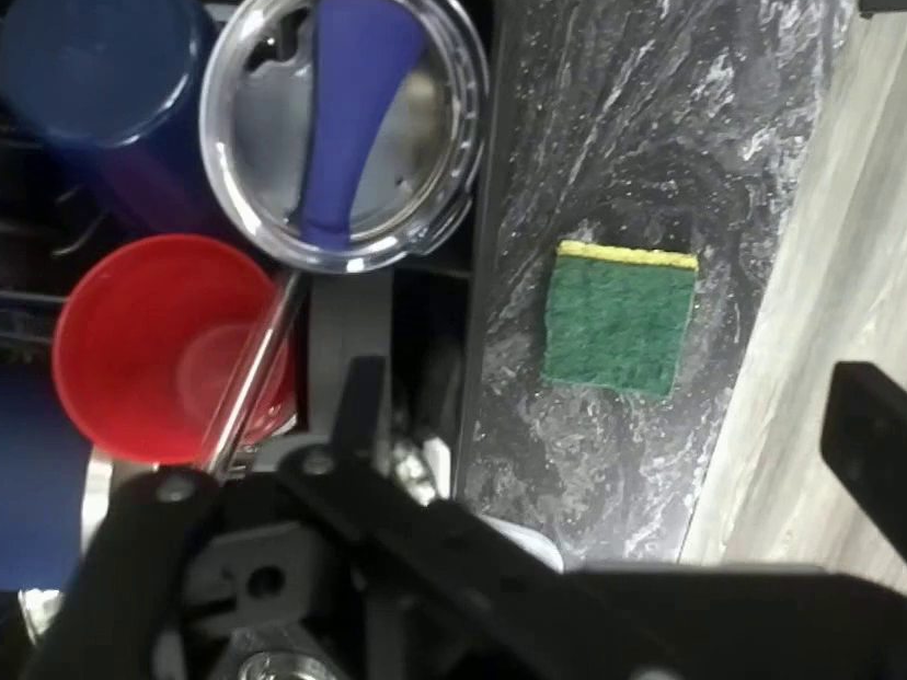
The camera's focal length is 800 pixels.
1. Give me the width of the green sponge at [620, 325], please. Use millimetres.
It's about 73 millimetres across.
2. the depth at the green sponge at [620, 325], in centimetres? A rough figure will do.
Looks like 42 centimetres.
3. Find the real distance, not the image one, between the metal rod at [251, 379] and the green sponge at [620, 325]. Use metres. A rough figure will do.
Close to 0.23 metres.
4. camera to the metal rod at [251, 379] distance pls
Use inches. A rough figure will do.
Roughly 9 inches.
